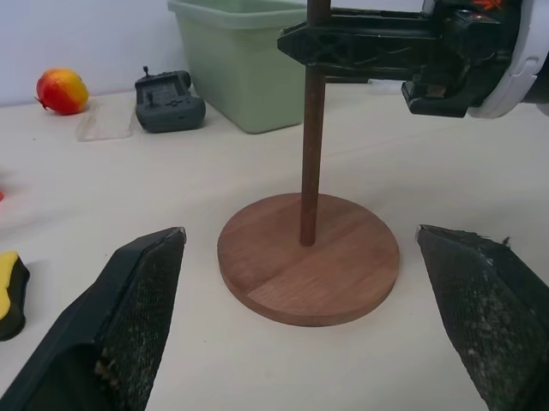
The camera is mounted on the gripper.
depth of pixel 136,295 = 6.8 cm
depth of pixel 529,82 = 14.4 cm
depth of pixel 240,229 = 28.3 cm
depth of pixel 377,250 = 26.1 cm
depth of pixel 266,107 = 44.8 cm
